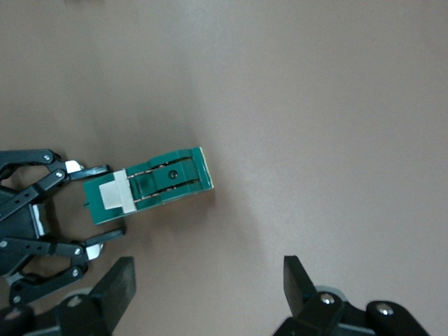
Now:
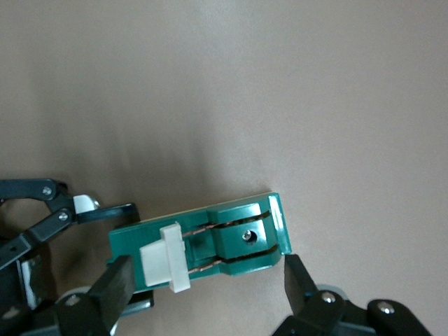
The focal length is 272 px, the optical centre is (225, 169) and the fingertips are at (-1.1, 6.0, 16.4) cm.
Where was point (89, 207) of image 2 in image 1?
[76, 168]
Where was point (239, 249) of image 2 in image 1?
[166, 183]
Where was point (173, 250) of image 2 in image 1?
[121, 185]
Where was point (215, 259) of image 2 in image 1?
[154, 193]
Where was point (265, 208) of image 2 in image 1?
[185, 154]
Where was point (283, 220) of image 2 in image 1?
[206, 166]
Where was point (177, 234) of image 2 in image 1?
[123, 175]
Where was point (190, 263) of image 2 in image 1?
[137, 196]
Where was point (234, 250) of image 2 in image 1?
[162, 184]
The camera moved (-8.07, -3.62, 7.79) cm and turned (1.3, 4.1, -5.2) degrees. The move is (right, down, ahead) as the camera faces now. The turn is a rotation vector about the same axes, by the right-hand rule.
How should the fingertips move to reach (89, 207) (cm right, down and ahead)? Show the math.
In image 1: (76, 168)
Lens distortion: small
Without the rotation = (76, 168) rotated by (-1.3, -4.1, 5.2) degrees = (50, 159)
Shift in y = 159 - 207 = -48 px
Pixels from centre = 159 - 169 = -10 px
Depth = (focal length * move down - pixels from centre * move ahead) / shift = (272 * (-3.62) - (-10) * 7.79) / (-48) = (-984.64 - (-77.9)) / (-48) = -906.74 / (-48) = 18.9 cm
Right of the camera ≈ -9.6 cm
Down from the camera ≈ 2.7 cm
Offset = (right, down, depth) - fingertips = (-9.6, 2.7, 18.9) - (-1.1, 6.0, 16.4) = (-8.5, -3.3, 2.5) cm
Between the fingers? no
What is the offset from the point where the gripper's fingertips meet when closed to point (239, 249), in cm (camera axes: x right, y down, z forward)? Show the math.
In image 1: (166, 183)
Lens distortion: small
Without the rotation = (166, 183) rotated by (-1.3, -4.1, 5.2) degrees = (144, 183)
Shift in x = 144 - 239 = -95 px
Pixels from centre = 144 - 225 = -81 px
Depth = (focal length * move right - pixels from centre * move ahead) / shift = (272 * (-8.07) - (-81) * 7.79) / (-95) = (-2195.04 - (-630.99)) / (-95) = -1564.05 / (-95) = 16.5 cm
Right of the camera = (x - centre x) * depth / focal length = (239 - 225) * 16.5 / 272 = 0.8 cm
Down from the camera = (y - centre y) * depth / focal length = (249 - 169) * 16.5 / 272 = 4.9 cm
Offset = (right, down, depth) - fingertips = (0.8, 4.9, 16.5) - (-1.1, 6.0, 16.4) = (1.9, -1.1, 0.1) cm
Between the fingers? maybe
